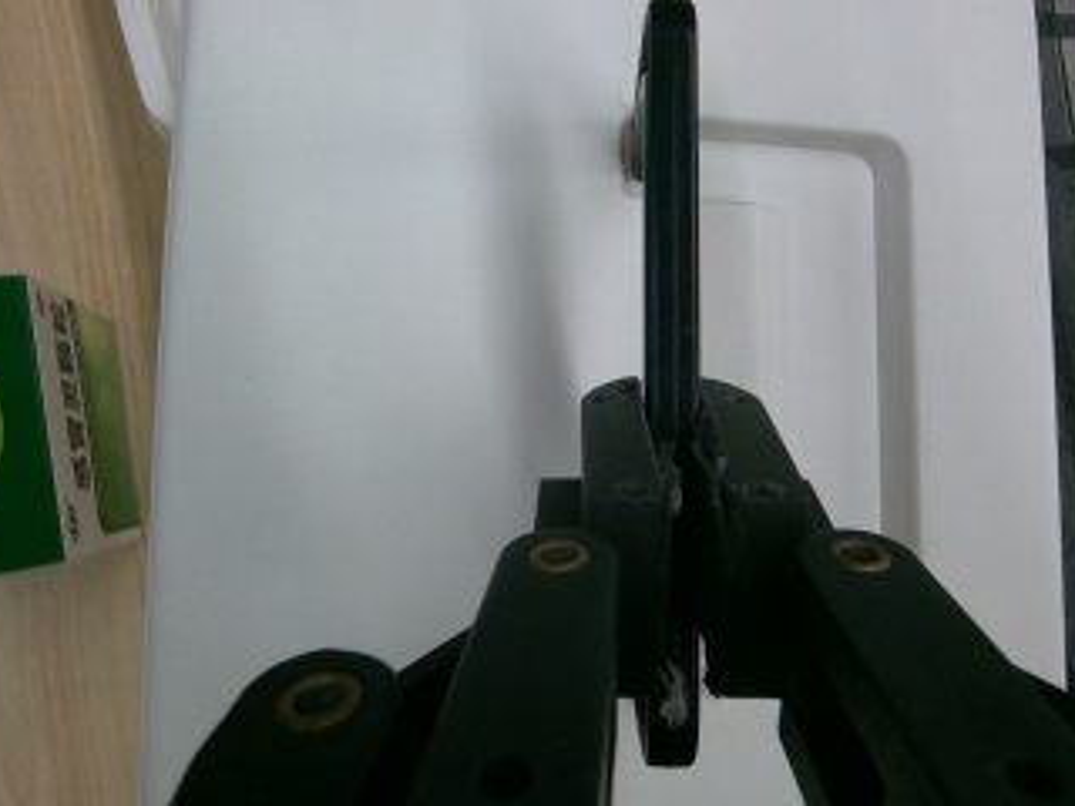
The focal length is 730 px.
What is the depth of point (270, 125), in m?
0.160
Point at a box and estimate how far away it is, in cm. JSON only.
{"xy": [18, 491], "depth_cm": 20.4}
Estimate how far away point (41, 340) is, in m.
0.212
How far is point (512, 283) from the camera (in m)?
0.168
